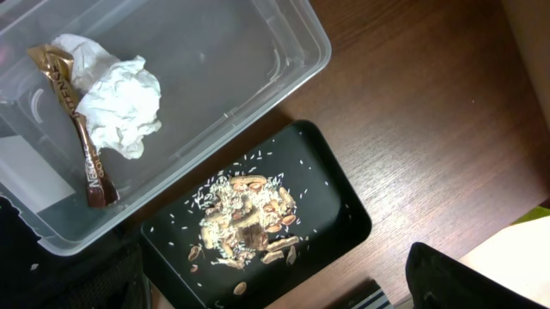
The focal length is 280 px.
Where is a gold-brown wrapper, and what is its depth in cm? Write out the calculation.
Pixel: (52, 59)
Opposite edges: (45, 44), (109, 203)
Span in pixels = √((109 - 45)² + (203 - 44)²) = 171 px
Real span ≈ 17.1 cm
Distance from the camera = focal length · real span / span in pixels = 280 · 17.1 / 171 = 28.0 cm
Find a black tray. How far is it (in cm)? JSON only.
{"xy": [331, 213], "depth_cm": 39.7}
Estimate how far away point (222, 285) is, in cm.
38.8
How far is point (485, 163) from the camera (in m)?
0.432
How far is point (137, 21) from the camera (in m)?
0.320
